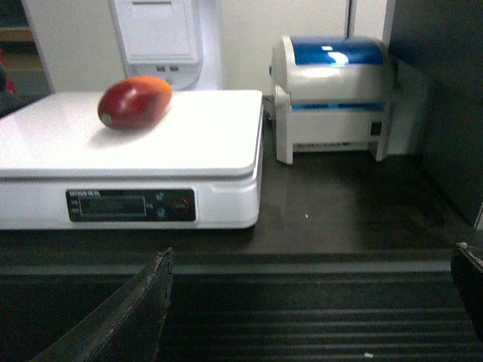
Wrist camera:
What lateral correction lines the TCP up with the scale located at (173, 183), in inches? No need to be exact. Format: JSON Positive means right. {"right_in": -4}
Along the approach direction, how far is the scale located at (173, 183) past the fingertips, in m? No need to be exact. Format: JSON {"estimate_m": 0.21}
